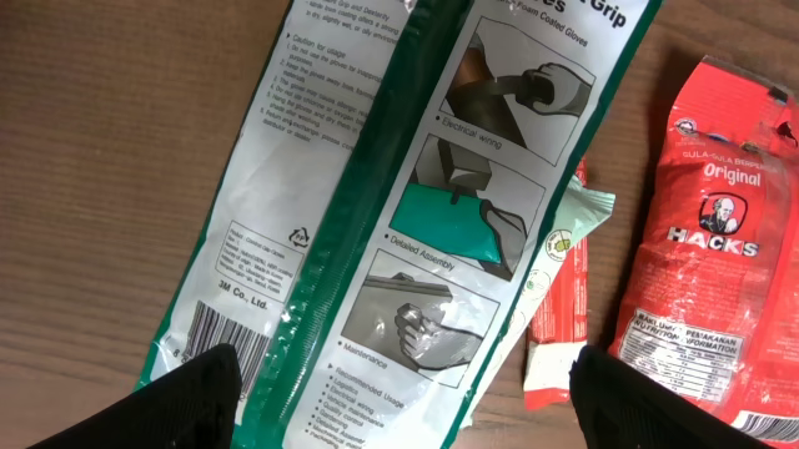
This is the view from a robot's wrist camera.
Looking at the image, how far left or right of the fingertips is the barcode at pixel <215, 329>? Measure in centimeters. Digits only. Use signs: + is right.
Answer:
-7.5
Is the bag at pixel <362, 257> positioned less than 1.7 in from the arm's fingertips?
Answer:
no
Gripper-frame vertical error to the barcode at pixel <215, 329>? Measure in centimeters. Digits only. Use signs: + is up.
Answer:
-3.7
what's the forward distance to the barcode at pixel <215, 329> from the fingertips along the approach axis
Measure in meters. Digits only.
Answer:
0.057
